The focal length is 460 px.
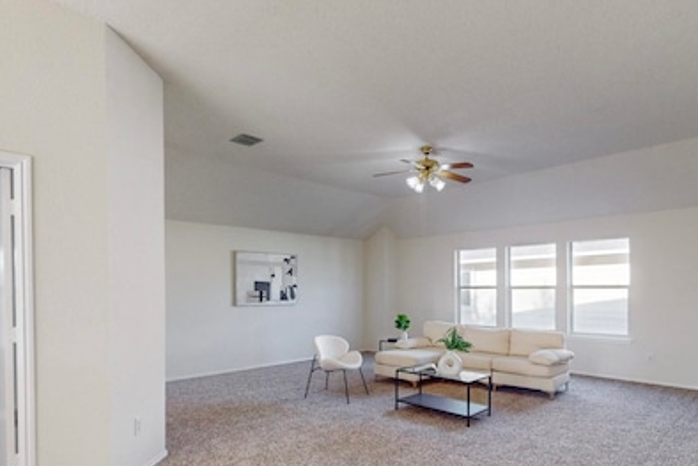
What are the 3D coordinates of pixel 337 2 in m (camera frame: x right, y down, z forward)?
(-0.06, -1.29, 2.81)

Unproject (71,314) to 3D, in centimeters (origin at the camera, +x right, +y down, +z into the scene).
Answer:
(-165, 50, 273)

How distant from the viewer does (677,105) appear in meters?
4.08

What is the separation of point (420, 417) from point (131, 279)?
297 centimetres

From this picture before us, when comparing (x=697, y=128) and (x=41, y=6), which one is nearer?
(x=41, y=6)

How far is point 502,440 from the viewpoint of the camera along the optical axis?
3.70 metres

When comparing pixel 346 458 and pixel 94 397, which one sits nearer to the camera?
pixel 94 397

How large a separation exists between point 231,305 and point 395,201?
11.3 feet

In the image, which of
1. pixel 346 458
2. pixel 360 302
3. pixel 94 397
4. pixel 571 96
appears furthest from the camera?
pixel 360 302

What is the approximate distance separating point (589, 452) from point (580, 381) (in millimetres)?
2985

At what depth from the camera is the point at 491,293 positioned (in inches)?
310

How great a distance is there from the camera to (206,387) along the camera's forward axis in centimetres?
597

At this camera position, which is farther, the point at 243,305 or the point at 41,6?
the point at 243,305

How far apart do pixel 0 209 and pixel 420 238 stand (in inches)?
282

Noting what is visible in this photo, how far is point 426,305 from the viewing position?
8.71 metres

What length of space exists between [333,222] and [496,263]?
2.99 m

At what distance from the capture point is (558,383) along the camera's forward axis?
209 inches

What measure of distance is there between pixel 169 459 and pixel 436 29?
359 cm

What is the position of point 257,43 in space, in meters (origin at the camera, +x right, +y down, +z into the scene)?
(-0.60, -1.24, 3.27)

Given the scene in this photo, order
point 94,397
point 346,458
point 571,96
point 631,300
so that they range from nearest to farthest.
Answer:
point 94,397
point 346,458
point 571,96
point 631,300

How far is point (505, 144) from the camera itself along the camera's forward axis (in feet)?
17.1

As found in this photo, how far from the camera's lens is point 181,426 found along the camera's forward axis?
4.21m

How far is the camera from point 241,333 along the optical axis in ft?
24.3
